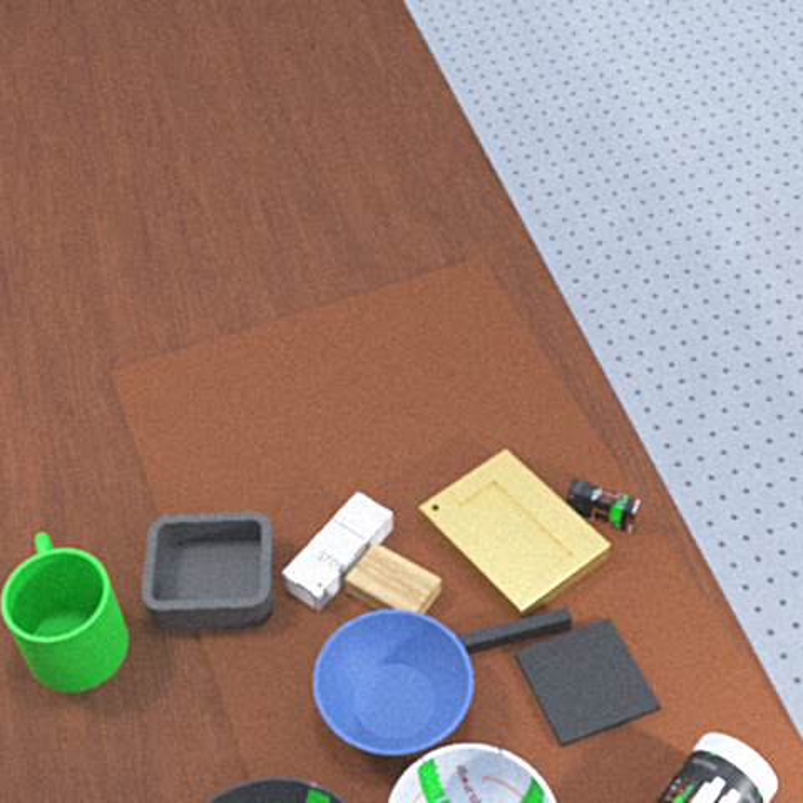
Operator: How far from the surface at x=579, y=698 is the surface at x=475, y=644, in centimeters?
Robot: 8
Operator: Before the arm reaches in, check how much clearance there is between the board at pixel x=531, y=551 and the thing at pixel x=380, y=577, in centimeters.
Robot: 3
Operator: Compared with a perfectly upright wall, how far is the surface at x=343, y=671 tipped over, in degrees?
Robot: 41
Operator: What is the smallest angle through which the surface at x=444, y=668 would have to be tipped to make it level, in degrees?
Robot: 50
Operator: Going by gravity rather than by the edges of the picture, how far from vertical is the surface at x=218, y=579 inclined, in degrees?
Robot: 90
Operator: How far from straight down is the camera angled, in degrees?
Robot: 40
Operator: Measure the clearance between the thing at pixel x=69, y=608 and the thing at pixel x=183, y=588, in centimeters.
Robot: 2
